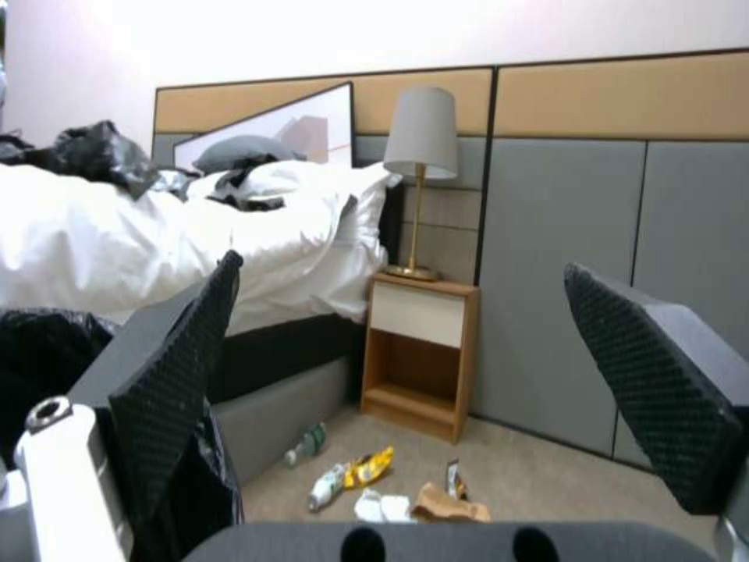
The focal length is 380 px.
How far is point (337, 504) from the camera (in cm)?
94.7
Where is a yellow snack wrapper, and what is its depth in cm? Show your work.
Location: (365, 469)
Endpoints: (344, 479), (391, 460)
Apparent span = √((391 − 344)² + (479 − 460)²) = 51 px
True span ≈ 14.3 cm
Depth = focal length × true span / apparent span = 380 × 14.3 / 51 = 106.5 cm
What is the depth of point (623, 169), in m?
1.350
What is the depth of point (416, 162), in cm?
136.4
